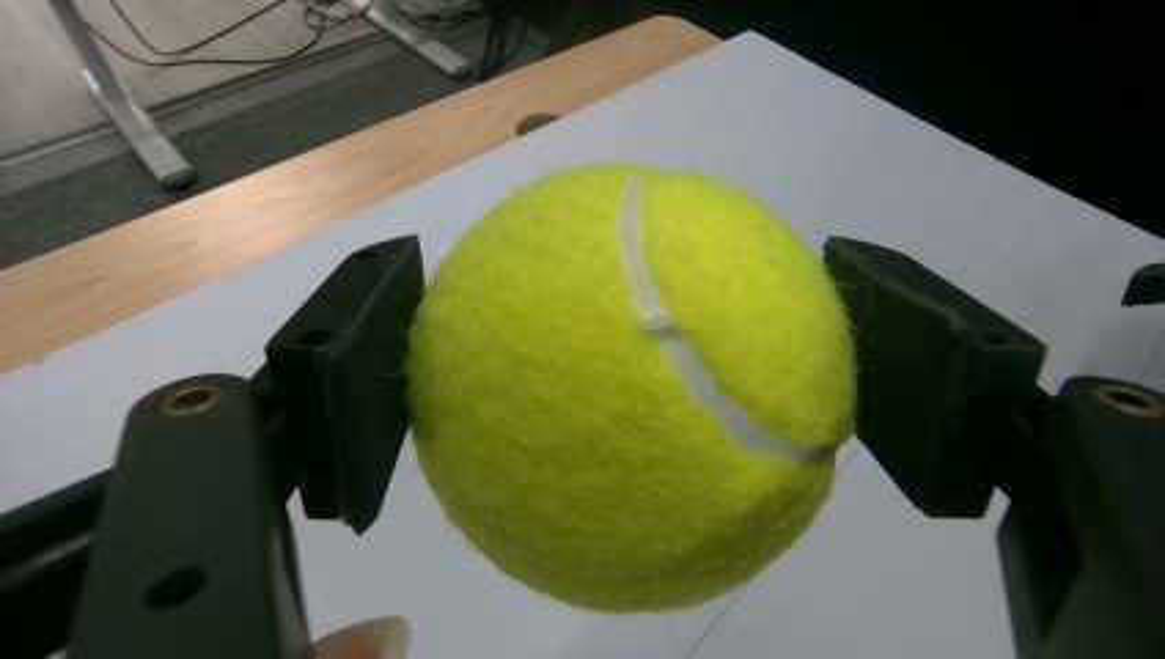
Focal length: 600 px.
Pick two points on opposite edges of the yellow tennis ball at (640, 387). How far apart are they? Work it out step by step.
Real size ~ 6.5 cm
Edge pixels: (410, 387), (855, 387)
Size in the image = 855 - 410 = 445 px
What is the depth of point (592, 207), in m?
0.082
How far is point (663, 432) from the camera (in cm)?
7.2
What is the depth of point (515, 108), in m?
0.495
